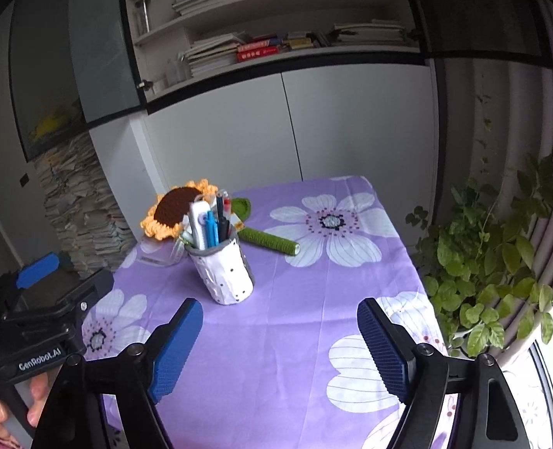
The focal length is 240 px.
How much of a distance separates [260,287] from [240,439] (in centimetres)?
21.0

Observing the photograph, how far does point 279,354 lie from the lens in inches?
9.32

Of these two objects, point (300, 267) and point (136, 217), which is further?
point (136, 217)

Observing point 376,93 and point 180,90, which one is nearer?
point 376,93

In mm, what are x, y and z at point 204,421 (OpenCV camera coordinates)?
(-77, 202, 176)

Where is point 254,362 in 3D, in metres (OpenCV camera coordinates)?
(-0.025, 0.153, 0.234)

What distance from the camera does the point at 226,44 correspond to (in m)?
0.636

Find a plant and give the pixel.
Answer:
(488,266)

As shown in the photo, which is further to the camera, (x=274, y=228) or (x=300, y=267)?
(x=274, y=228)

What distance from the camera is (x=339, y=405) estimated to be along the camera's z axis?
0.172 meters

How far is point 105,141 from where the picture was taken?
2.313 feet

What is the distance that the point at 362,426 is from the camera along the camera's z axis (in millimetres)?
147

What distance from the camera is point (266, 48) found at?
1.999 ft

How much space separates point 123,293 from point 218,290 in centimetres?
23.5

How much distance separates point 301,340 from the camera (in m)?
0.247

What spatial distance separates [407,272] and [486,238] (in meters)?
0.294

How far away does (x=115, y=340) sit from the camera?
0.925 feet

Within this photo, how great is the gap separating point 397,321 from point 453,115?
0.791 metres
